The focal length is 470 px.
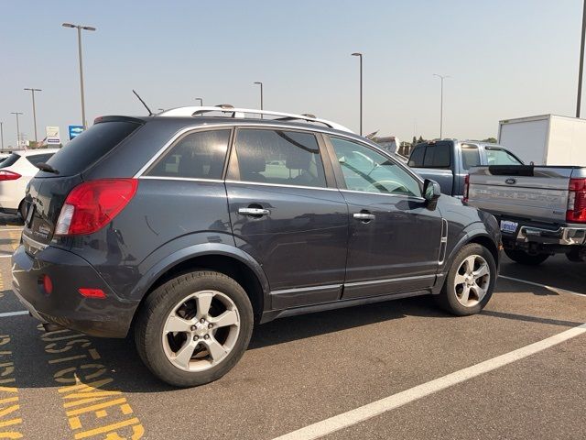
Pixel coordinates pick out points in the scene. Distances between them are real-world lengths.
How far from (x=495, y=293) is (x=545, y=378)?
2293 mm

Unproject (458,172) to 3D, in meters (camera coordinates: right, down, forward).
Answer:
(3.29, -0.94, 9.34)

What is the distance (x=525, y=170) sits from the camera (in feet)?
18.8

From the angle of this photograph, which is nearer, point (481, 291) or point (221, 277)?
point (221, 277)

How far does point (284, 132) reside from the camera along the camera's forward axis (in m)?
3.61

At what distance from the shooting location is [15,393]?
9.76 ft

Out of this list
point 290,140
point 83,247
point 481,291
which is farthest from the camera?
point 481,291

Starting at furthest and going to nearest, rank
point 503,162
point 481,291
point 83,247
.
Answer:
1. point 503,162
2. point 481,291
3. point 83,247

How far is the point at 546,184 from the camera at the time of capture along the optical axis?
5.41m

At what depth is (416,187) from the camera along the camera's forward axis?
168 inches

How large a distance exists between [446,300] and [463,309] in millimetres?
233

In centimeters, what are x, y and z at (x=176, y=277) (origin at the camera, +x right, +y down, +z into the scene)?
(-74, 36, 299)

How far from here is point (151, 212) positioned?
2.86 m

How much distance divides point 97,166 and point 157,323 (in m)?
1.04

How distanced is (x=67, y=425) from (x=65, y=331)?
62.3 inches

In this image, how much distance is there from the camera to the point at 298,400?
2.99 m

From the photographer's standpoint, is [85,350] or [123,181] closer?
[123,181]

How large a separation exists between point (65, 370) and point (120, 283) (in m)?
1.03

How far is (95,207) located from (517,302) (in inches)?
178

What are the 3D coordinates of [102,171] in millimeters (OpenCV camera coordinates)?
(-1163, -293, 2861)

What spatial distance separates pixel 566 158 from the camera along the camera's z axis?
17125 millimetres

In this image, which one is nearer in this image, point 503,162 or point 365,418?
point 365,418

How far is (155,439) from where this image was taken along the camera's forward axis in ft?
8.30
